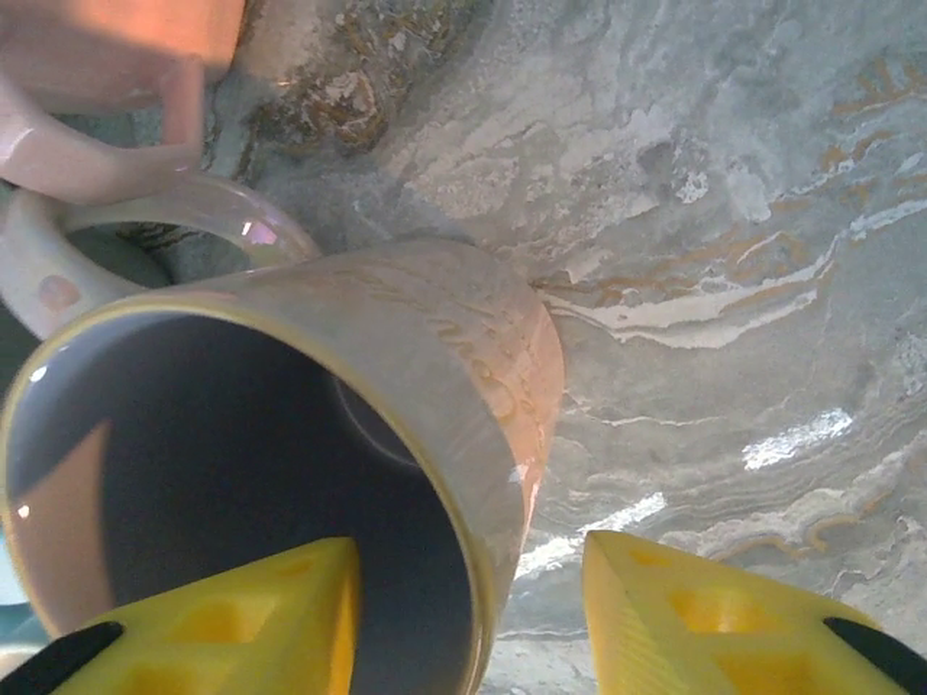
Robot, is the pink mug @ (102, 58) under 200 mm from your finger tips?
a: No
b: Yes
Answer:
b
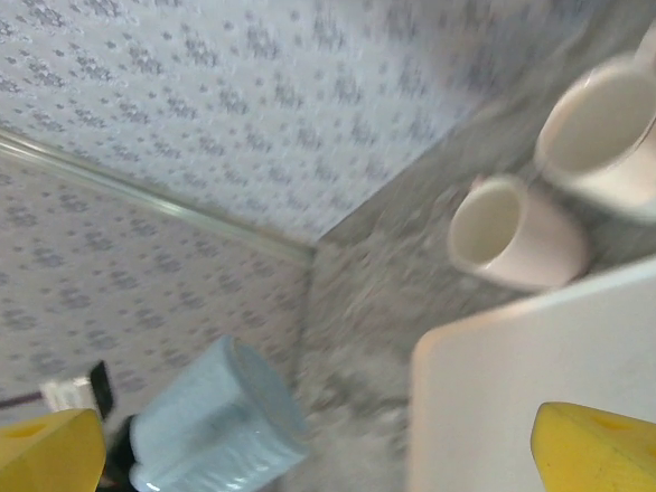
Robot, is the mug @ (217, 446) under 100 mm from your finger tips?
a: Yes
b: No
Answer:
b
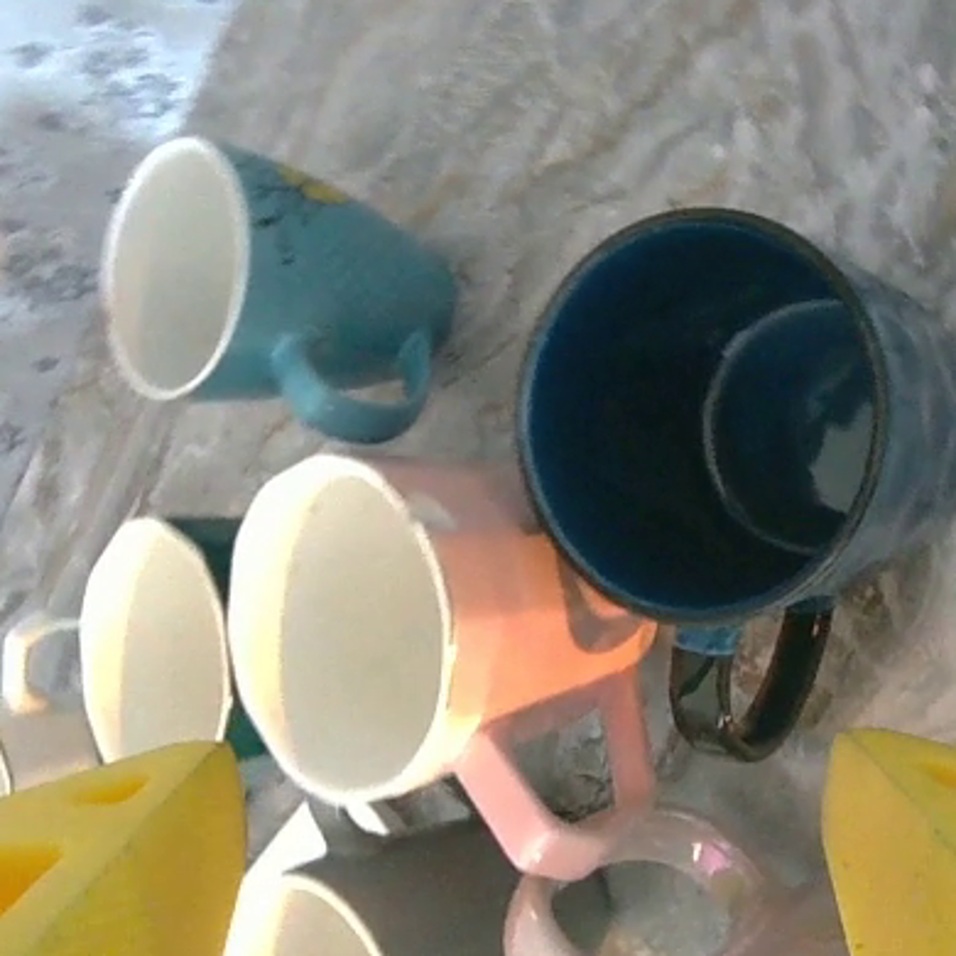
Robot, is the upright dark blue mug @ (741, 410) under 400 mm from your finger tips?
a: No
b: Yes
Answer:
b
